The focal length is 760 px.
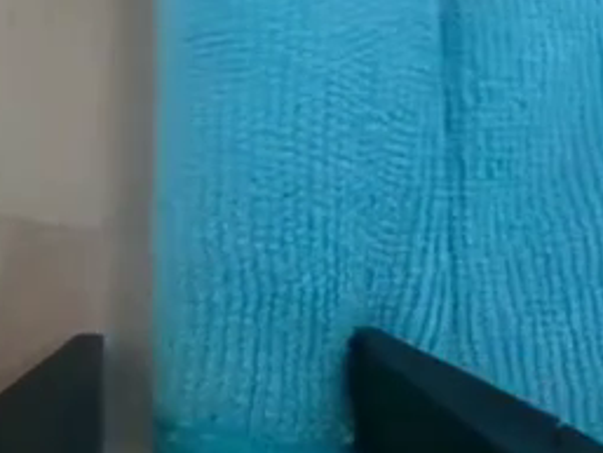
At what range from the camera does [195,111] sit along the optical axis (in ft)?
0.341

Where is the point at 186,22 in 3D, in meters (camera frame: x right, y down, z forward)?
(-0.016, -0.029, 0.106)

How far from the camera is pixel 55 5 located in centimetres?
10.9

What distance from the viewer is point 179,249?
100 millimetres

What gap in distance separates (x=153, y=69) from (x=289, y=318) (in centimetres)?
4.3

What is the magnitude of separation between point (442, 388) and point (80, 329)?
0.048m

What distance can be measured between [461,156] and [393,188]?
0.55 inches

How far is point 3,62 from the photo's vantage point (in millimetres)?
105

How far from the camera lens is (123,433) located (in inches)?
4.05

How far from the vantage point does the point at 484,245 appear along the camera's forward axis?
116 millimetres

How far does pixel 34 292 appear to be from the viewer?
101mm

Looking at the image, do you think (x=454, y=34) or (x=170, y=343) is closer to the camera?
(x=170, y=343)

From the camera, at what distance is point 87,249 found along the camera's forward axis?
0.105 m

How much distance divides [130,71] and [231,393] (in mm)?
50

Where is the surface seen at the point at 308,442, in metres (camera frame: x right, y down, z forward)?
(0.000, 0.028, 0.101)

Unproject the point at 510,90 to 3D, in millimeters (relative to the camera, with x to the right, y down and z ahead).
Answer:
(31, -21, 124)

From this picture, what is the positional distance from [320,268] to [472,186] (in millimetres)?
28

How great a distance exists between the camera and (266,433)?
0.099 meters

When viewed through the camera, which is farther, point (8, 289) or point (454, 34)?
point (454, 34)

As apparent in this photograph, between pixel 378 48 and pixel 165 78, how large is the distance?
0.103ft
